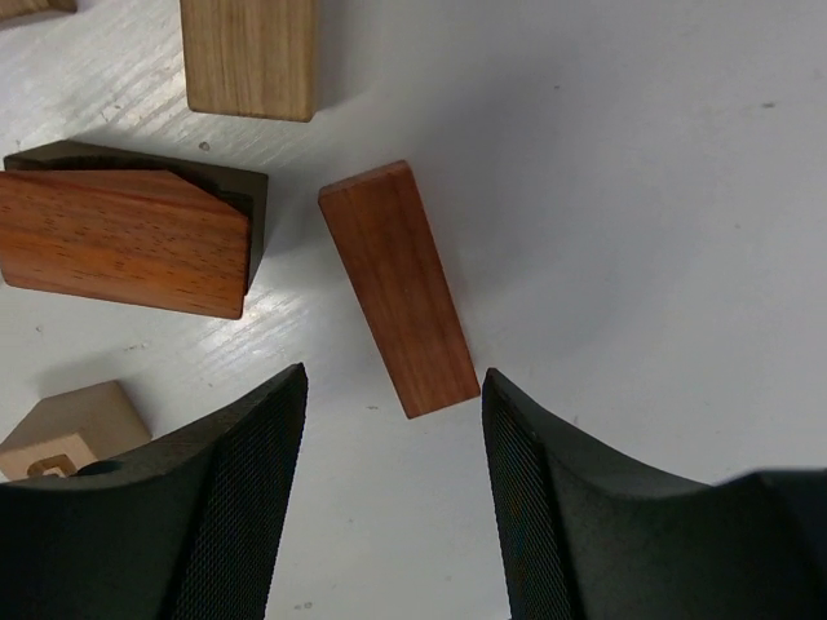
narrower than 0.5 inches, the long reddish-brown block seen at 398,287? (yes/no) no
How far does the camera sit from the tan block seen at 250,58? about 5 inches
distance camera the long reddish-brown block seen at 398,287 about 7 inches
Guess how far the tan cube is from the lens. about 6 inches
